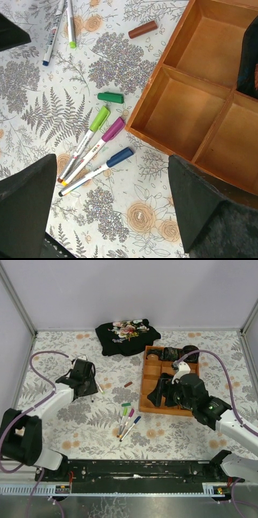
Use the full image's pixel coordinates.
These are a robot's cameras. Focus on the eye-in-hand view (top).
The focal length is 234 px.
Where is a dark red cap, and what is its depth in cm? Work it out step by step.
Position in the image: (143, 28)
Endpoints: (128, 35), (156, 23)
Apparent span = √((156 − 128)² + (35 − 23)²) = 30 px
Physical span ≈ 4.2 cm
Depth = focal length × physical span ÷ apparent span = 234 × 4.2 ÷ 30 = 32.8 cm
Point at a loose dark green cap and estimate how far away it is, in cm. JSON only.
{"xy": [109, 97], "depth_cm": 34.4}
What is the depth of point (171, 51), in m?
0.272
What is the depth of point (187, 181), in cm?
11.0
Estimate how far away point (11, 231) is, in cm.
8.4
